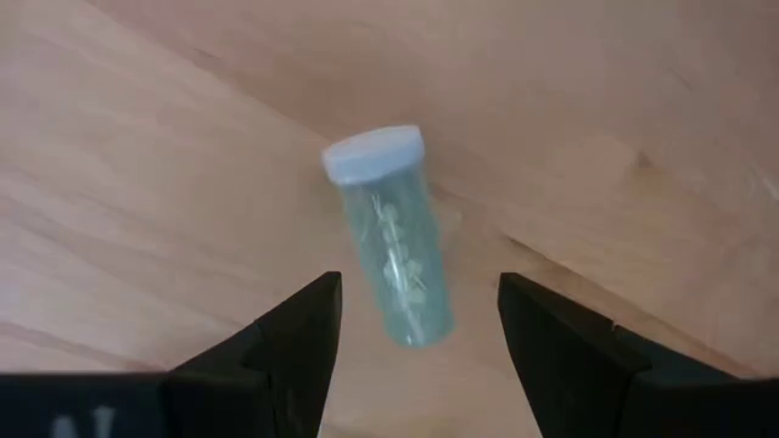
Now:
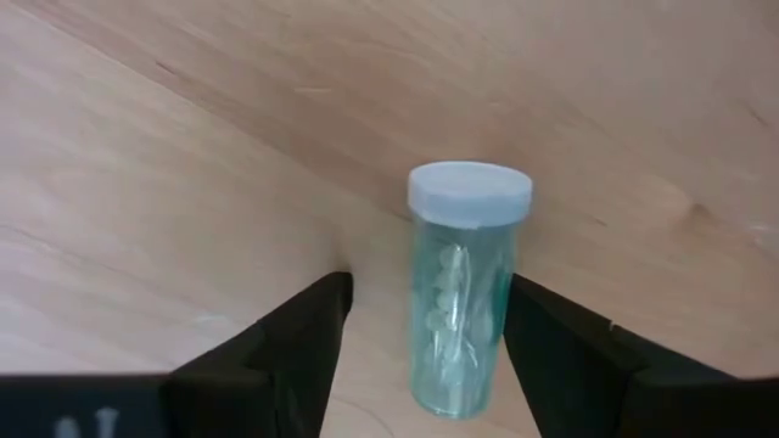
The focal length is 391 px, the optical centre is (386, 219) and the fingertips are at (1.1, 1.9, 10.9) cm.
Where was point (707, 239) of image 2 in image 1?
[653, 187]
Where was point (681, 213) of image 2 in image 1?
[629, 165]
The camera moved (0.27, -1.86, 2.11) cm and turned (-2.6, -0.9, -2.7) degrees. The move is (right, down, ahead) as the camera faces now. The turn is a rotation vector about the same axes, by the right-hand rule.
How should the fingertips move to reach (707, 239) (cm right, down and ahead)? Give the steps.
In image 1: (653, 187)
Lens distortion: small
Corrected for the turn = (653, 187) rotated by (2.6, 0.9, 2.7) degrees = (665, 182)
Disparity in y = 182 - 239 = -57 px
Pixels from centre = 182 - 219 = -37 px
Depth = (focal length × move down - pixels from centre × move ahead) / disparity = (391 × (-1.86) - (-37) × 2.11) / (-57) = (-727.26 - (-78.07)) / (-57) = -649.19 / (-57) = 11.4 cm
Right of the camera = (x - centre x) × depth / focal length = (707 - 386) × 11.4 / 391 = 9.4 cm
Down from the camera = (y - centre y) × depth / focal length = (239 - 219) × 11.4 / 391 = 0.6 cm
From the fingertips = (right, down, depth) - fingertips = (9.4, 0.6, 11.4) - (1.1, 1.9, 10.9) = (8.3, -1.3, 0.5) cm
Between the fingers? no
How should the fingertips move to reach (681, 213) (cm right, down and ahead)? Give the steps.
In image 1: (629, 165)
Lens distortion: small
Corrected for the turn = (629, 165) rotated by (2.6, 0.9, 2.7) degrees = (642, 158)
Disparity in y = 158 - 213 = -55 px
Pixels from centre = 158 - 219 = -61 px
Depth = (focal length × move down - pixels from centre × move ahead) / disparity = (391 × (-1.86) - (-61) × 2.11) / (-55) = (-727.26 - (-128.71)) / (-55) = -598.55 / (-55) = 10.9 cm
Right of the camera = (x - centre x) × depth / focal length = (681 - 386) × 10.9 / 391 = 8.2 cm
Down from the camera = (y - centre y) × depth / focal length = (213 - 219) × 10.9 / 391 = -0.2 cm
From the fingertips = (right, down, depth) - fingertips = (8.2, -0.2, 10.9) - (1.1, 1.9, 10.9) = (7.1, -2.1, 0.0) cm
Between the fingers? no
